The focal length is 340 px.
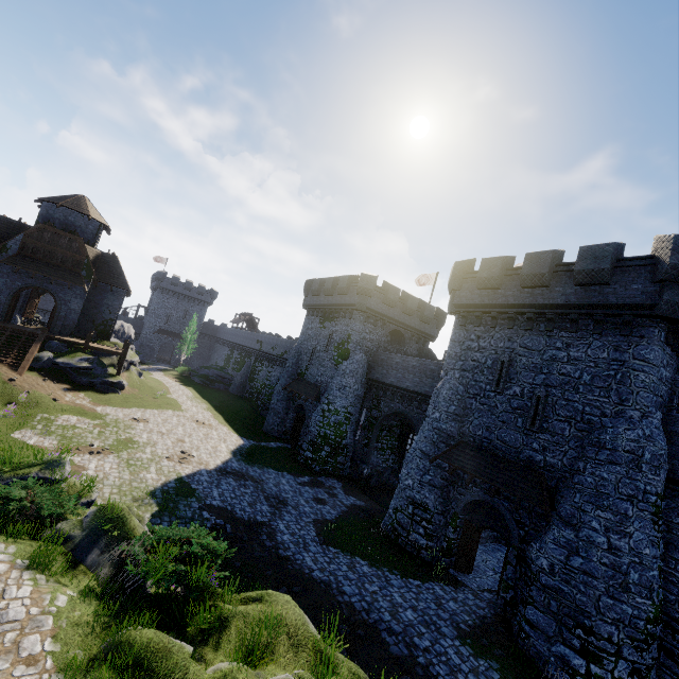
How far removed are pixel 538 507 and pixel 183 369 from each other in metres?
54.7

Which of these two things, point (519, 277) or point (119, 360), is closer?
point (519, 277)

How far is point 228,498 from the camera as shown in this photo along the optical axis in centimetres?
1792

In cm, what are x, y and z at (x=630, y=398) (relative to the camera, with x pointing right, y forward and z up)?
(1172, 1366, -237)

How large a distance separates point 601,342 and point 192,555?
1730 centimetres

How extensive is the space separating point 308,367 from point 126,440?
1683 centimetres

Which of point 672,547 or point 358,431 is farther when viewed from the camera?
point 358,431

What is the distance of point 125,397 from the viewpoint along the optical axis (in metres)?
31.0

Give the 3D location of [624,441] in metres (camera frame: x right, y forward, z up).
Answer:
(11.10, 13.23, -3.99)

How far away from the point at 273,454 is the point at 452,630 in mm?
18524

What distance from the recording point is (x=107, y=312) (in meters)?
35.2

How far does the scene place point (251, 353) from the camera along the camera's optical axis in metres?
55.7

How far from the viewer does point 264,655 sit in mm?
6445

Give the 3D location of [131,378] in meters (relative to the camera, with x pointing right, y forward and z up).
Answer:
(-21.68, 35.31, -4.03)

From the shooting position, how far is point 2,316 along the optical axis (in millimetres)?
28500

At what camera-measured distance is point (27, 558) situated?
757cm

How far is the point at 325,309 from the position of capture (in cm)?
3466

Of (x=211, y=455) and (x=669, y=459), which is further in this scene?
(x=211, y=455)

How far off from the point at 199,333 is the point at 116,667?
72.9 metres

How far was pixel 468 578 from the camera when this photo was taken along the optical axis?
17.4 m

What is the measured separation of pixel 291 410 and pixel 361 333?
1125cm

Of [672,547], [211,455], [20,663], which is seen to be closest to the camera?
[20,663]

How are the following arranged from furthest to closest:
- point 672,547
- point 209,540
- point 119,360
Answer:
point 119,360 > point 672,547 > point 209,540
